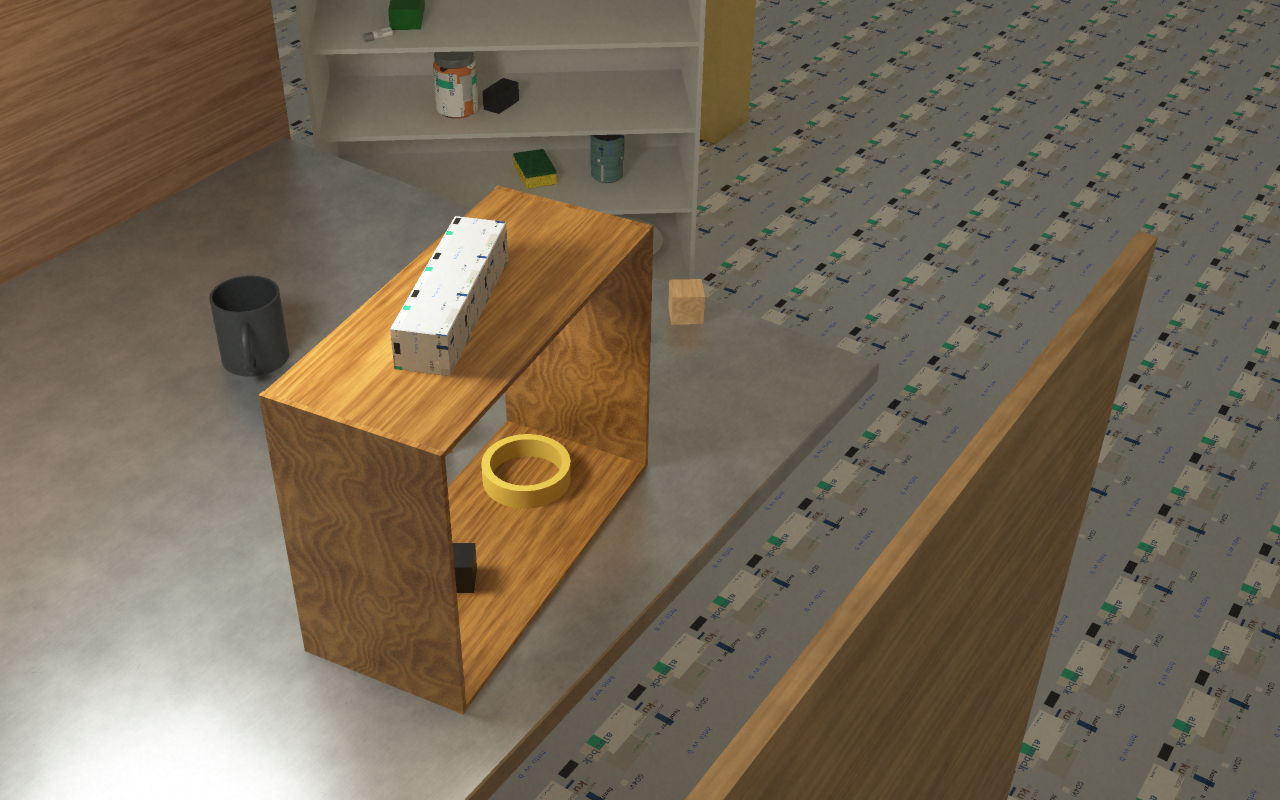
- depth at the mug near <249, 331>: 1.67 meters
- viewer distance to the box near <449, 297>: 1.23 meters
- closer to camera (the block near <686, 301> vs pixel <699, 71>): The block near <686, 301>
